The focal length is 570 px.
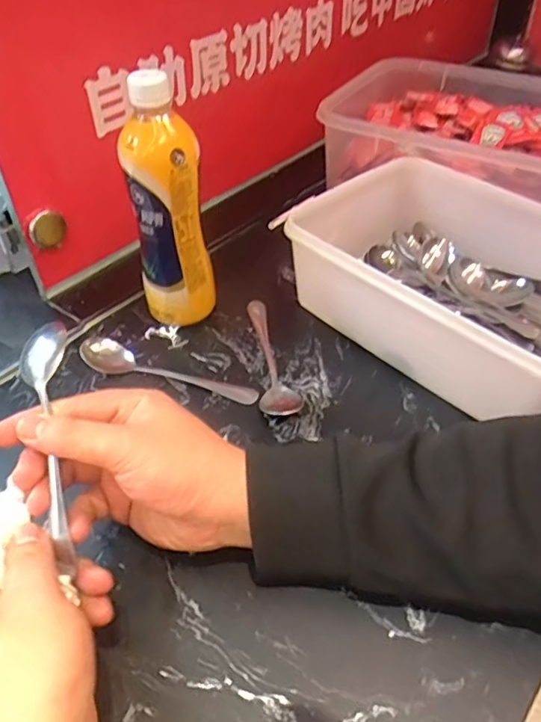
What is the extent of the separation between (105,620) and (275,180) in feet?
2.085

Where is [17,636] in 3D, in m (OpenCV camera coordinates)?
(-0.112, 0.122, 0.254)

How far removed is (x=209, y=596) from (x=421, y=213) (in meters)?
0.457

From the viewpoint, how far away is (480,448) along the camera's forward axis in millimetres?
348

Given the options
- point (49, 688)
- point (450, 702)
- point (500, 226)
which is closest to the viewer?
point (49, 688)

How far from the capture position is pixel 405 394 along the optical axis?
492 mm

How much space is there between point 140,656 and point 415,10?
1019 millimetres

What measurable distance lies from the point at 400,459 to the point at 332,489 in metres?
0.047

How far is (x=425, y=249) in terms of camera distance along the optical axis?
57.5 cm

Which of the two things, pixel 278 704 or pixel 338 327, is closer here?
pixel 278 704

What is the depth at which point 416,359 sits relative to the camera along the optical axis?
18.81 inches

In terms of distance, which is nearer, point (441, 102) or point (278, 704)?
point (278, 704)

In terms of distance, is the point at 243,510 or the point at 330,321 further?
the point at 330,321

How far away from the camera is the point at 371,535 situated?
327 millimetres

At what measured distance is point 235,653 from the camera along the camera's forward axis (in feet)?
1.114

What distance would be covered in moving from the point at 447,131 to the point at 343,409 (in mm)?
449

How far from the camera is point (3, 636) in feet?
0.833

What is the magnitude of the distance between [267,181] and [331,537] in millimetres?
597

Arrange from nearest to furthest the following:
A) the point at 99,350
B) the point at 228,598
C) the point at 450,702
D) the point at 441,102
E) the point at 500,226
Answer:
1. the point at 450,702
2. the point at 228,598
3. the point at 99,350
4. the point at 500,226
5. the point at 441,102

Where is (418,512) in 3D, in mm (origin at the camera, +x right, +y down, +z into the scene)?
(84, 86, 326)

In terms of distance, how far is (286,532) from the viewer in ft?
1.107

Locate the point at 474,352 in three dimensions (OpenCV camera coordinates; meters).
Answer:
(0.148, -0.006, 0.414)

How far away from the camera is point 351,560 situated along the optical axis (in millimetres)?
333
